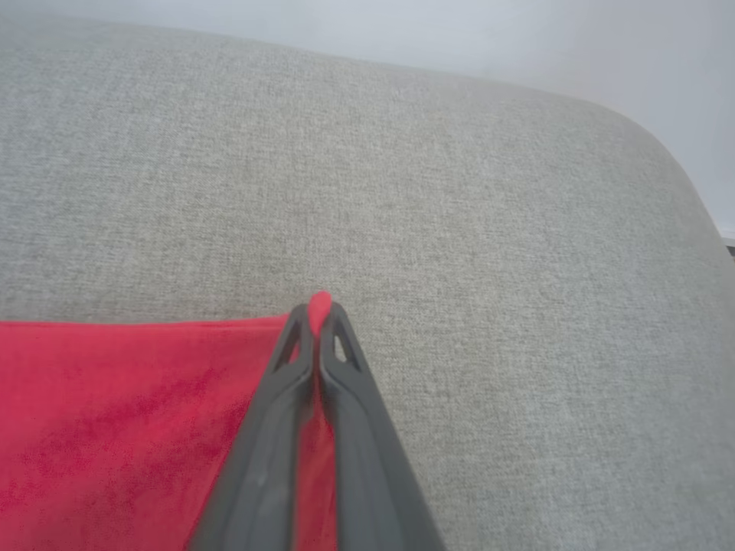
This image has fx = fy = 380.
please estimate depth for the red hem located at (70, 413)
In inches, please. 4.1 inches
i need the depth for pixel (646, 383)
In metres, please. 0.171 metres
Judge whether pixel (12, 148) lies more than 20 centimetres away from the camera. nope
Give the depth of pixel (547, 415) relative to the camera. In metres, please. 0.147 metres
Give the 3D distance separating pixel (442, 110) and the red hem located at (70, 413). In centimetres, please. 22.4 centimetres
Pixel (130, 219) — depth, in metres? 0.133 metres
